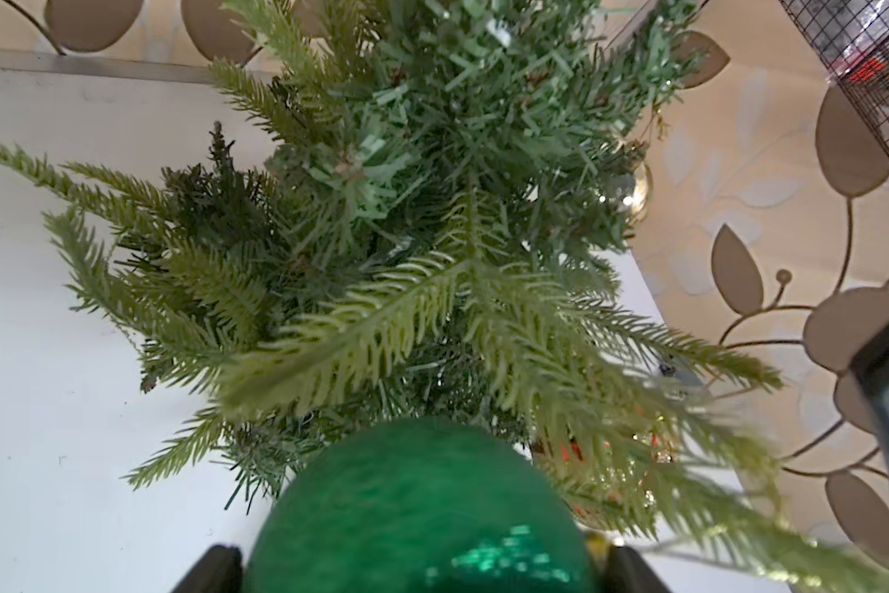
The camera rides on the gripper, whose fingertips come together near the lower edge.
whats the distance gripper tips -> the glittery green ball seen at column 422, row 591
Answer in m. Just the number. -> 0.024
